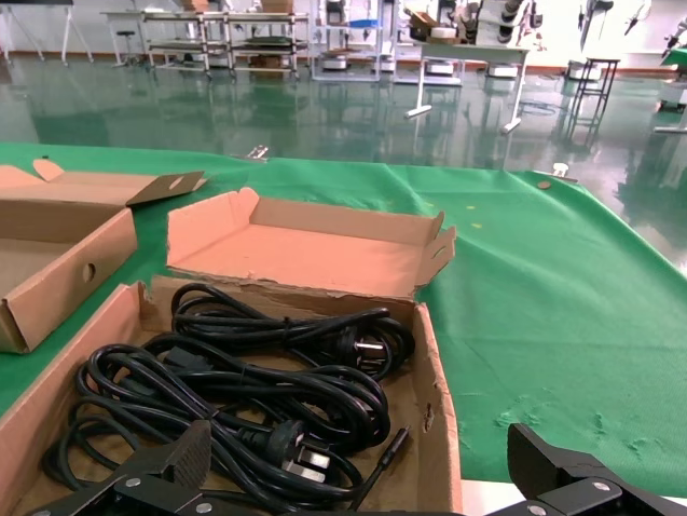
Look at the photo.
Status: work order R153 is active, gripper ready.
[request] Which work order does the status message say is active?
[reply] The active work order is R153.
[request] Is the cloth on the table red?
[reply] No, the cloth on the table is green.
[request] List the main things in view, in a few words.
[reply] Cardboard boxes, black power cables, green cloth, gripper fingers, background tables and shelves
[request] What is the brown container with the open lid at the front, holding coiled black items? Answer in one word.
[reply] Box
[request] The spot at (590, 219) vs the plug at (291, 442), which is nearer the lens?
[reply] plug at (291, 442)
